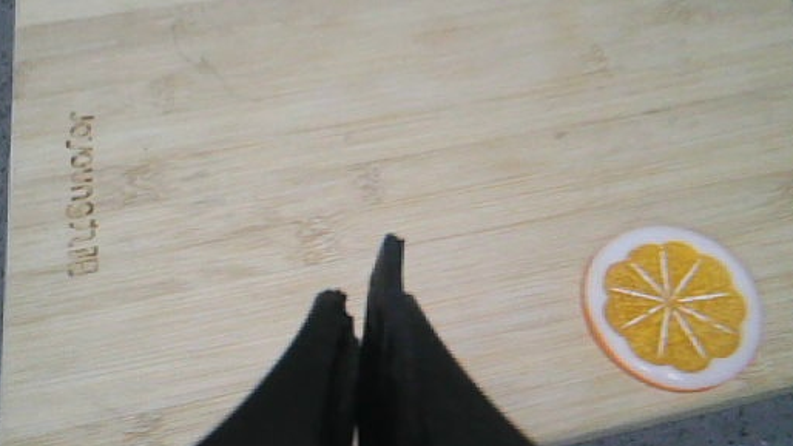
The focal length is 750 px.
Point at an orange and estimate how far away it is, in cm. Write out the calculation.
Location: (671, 303)
Opposite edges: (585, 308), (759, 308)
Apparent size = 759 − 585 = 174 px
Real size ≈ 5.8 cm
Distance = focal length × real size / apparent size = 750 × 5.8 / 174 = 25.0 cm
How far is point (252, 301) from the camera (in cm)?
25.5
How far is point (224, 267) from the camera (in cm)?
26.2
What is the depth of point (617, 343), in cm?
24.5
